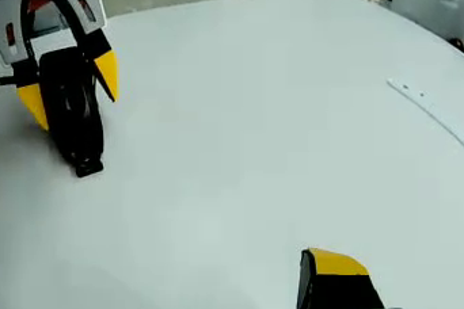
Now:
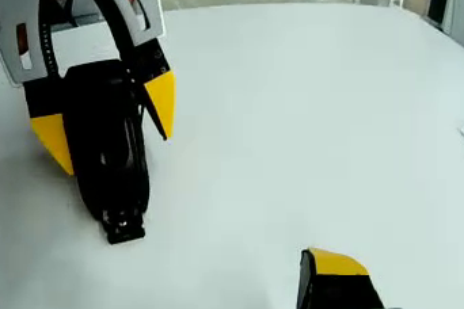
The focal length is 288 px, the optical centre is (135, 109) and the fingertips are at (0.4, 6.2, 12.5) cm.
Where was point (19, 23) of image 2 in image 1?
[8, 23]
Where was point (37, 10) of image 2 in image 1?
[19, 14]
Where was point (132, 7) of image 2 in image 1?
[83, 8]
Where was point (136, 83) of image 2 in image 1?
[89, 62]
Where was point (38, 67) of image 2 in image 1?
[21, 52]
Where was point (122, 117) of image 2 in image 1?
[81, 83]
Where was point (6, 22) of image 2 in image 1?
out of view
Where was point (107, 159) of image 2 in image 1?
[71, 105]
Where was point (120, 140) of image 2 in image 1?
[80, 95]
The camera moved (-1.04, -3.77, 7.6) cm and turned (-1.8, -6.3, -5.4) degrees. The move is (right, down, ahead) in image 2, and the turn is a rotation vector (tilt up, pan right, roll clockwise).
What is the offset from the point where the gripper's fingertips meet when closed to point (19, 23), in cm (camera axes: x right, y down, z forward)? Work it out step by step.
Same point in image 1: (8, 23)
Lens distortion: too large to triangulate
Estimated depth ~ 15.2 cm
Right of the camera ~ -6.7 cm
Down from the camera ~ -5.0 cm
From the fingertips = (right, down, depth) - fingertips = (-6.7, -5.0, 15.2) - (0.4, 6.2, 12.5) = (-7.1, -11.2, 2.7) cm
Would the fingertips close on that exact spot? no
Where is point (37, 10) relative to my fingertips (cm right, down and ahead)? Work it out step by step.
Same point in image 1: (19, 14)
Lens distortion: too large to triangulate
Estimated depth ~ 15.2 cm
Right of the camera ~ -5.7 cm
Down from the camera ~ -5.7 cm
From the fingertips = (right, down, depth) - fingertips = (-5.7, -5.7, 15.2) - (0.4, 6.2, 12.5) = (-6.1, -11.9, 2.7) cm
Would the fingertips close on that exact spot? no
